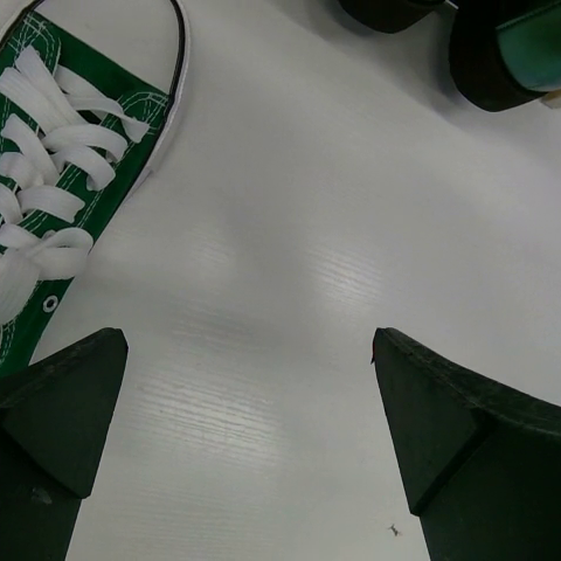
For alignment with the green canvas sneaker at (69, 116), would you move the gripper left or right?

Left, I think.

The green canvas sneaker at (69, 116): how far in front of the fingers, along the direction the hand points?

101 millimeters more.

